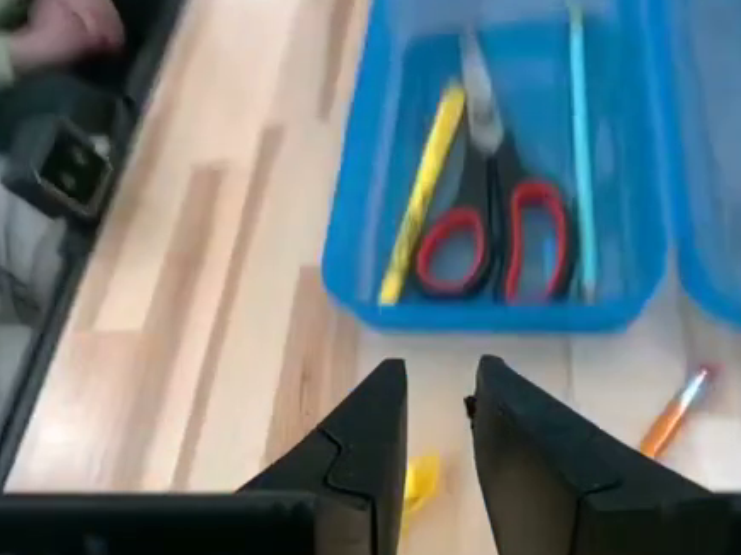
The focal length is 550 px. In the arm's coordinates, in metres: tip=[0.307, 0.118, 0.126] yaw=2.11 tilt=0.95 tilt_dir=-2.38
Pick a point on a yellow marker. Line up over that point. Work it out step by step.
Yellow marker: at (452, 106)
Going straight down, the gripper lands at: (510, 503)
Error right in the picture ≈ -0.005 m
Error up in the picture ≈ 0.200 m
Picture right, in the arm's axes = (cos(yaw), sin(yaw)) = (cos(2.11), sin(2.11)) = (-0.513, 0.858)
Picture up, in the arm's axes = (-sin(yaw), cos(yaw)) = (-0.858, -0.513)
Move = error right × picture right + error up × picture up = -0.005 × (-0.513, 0.858) + 0.200 × (-0.858, -0.513) = (-0.169, -0.107) m
New position = tip + move = (0.307, 0.118) + (-0.169, -0.107) = (0.138, 0.011) m
Length of the move = √((-0.169)² + (-0.107)²) = 0.200 m
Lined up before the move (within 0.02 m)? 0.200 ≥ 0.02, so no
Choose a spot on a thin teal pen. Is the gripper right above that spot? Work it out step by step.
Thin teal pen: at (580, 114)
Going straight down, the gripper lands at: (510, 503)
Error right in the picture ≈ 0.058 m
Error up in the picture ≈ 0.180 m
Picture right, in the arm's axes = (cos(yaw), sin(yaw)) = (cos(2.11), sin(2.11)) = (-0.513, 0.858)
Picture up, in the arm's axes = (-sin(yaw), cos(yaw)) = (-0.858, -0.513)
Move = error right × picture right + error up × picture up = 0.058 × (-0.513, 0.858) + 0.180 × (-0.858, -0.513) = (-0.184, -0.043) m
New position = tip + move = (0.307, 0.118) + (-0.184, -0.043) = (0.123, 0.075) m
Length of the move = √((-0.184)² + (-0.043)²) = 0.189 m
Lined up (within 0.02 m)? 0.189 ≥ 0.02, so no
